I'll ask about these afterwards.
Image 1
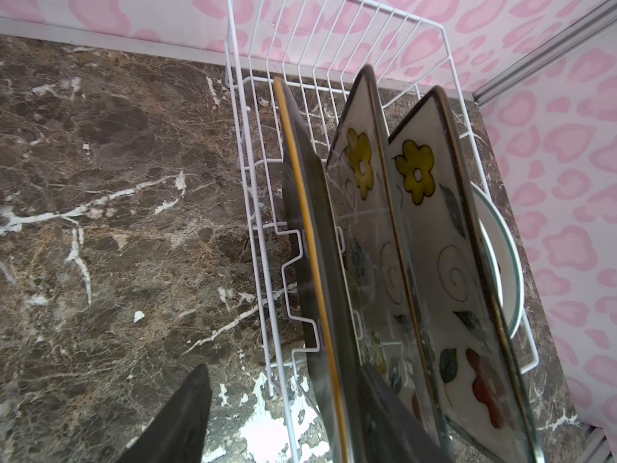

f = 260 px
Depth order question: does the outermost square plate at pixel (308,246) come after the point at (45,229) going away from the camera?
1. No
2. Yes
1.
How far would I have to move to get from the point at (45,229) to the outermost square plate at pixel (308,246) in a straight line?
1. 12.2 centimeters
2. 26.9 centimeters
2.
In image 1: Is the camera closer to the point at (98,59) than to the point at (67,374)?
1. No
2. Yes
1.
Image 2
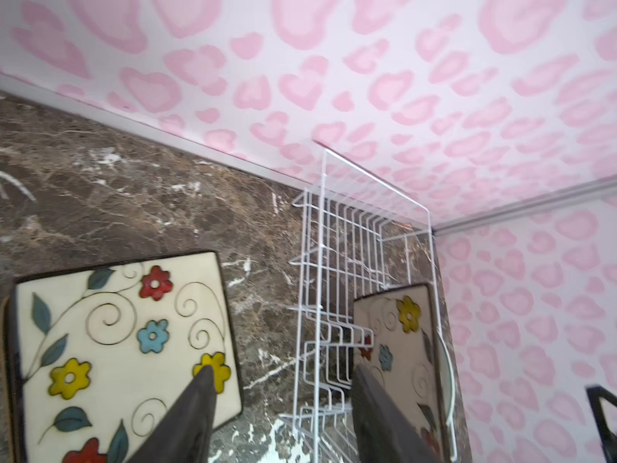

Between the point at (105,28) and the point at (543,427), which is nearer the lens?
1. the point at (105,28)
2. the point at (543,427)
1.
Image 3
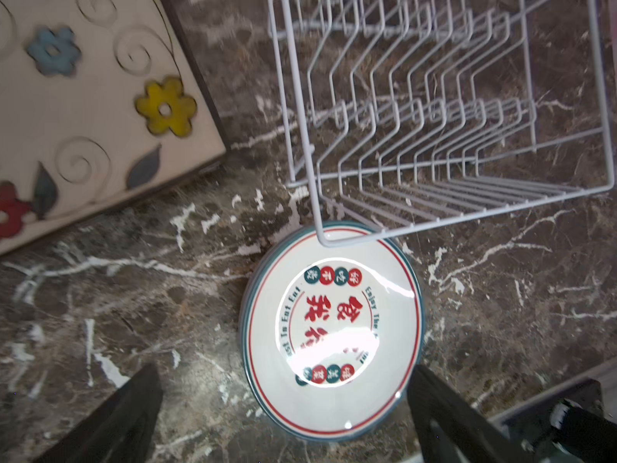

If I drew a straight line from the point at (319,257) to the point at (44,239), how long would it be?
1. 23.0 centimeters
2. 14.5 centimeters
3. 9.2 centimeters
1.
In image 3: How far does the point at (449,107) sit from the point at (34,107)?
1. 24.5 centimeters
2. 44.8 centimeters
2.
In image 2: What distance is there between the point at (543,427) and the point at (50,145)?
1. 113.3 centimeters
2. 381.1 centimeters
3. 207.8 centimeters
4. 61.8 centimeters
1.
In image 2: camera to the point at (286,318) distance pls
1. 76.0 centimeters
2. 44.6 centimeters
2.
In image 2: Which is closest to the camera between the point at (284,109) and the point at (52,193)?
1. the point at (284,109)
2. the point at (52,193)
2.
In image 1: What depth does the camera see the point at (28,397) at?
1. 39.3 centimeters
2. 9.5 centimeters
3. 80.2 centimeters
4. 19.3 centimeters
4.
